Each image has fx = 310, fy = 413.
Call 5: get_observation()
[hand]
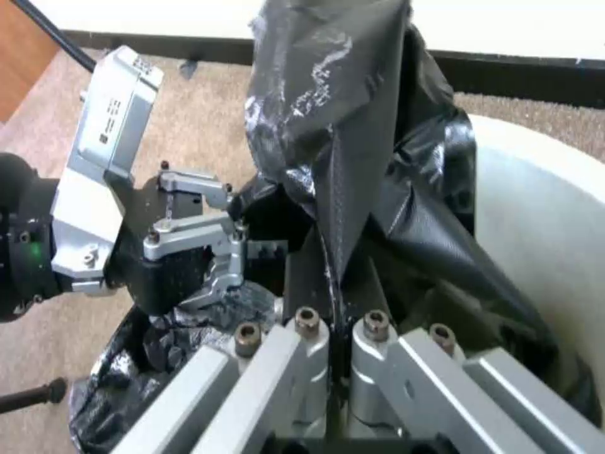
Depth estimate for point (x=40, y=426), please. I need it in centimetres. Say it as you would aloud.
Fifty-six centimetres

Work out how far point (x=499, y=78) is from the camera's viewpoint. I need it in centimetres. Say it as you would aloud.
Forty-five centimetres

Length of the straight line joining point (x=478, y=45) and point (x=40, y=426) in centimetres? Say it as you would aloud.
Eighty-nine centimetres

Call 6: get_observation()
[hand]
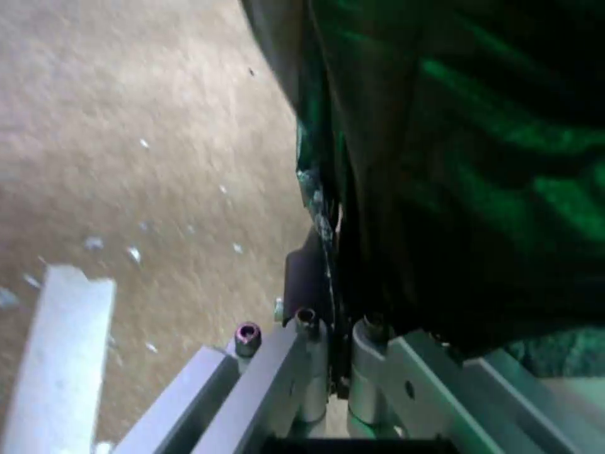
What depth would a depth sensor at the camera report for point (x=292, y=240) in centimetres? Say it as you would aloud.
Thirty-six centimetres

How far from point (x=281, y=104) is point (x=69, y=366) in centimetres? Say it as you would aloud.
Thirty-four centimetres

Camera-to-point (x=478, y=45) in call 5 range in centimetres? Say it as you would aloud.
Forty-five centimetres

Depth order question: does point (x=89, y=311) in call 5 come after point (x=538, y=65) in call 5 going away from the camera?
Yep

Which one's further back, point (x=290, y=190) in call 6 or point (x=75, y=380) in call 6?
Point (x=290, y=190) in call 6

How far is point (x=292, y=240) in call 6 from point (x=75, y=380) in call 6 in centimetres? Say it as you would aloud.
Twenty-two centimetres

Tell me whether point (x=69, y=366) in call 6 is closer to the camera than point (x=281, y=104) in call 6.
Yep

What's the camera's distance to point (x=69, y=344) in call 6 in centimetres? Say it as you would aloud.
Twenty-six centimetres

